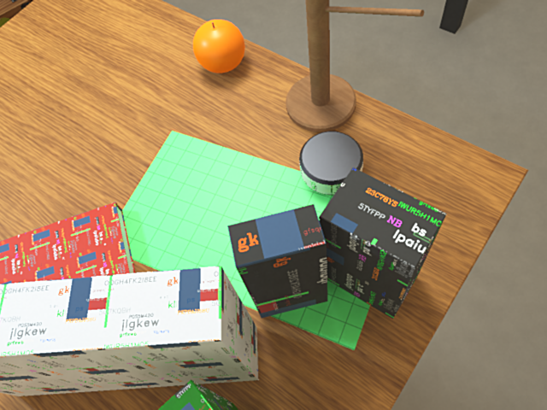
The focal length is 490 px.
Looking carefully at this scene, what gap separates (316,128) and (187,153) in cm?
19.2

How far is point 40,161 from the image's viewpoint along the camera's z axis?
0.73m

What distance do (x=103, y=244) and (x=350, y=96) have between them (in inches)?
15.86

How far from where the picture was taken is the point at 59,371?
44.6 centimetres

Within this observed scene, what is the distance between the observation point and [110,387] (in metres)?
0.55

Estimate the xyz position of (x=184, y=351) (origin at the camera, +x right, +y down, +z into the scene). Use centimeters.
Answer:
(-7.3, 12.0, 39.7)

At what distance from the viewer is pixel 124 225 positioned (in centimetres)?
66.7

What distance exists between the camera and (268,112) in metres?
0.73

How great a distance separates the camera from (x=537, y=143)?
1.68 metres

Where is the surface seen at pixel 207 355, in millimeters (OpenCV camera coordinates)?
(-57, 129, 417)

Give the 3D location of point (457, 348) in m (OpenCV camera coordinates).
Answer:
(0.530, 0.412, 1.394)

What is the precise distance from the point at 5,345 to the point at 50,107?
0.50 metres

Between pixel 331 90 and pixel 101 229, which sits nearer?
pixel 101 229

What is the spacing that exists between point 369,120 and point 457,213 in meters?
0.19

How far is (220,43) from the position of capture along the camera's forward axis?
0.72m

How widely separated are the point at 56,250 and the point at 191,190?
0.19 metres

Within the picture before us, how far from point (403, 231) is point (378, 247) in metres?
0.03

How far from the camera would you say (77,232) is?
0.64 meters

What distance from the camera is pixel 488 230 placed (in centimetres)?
60.8
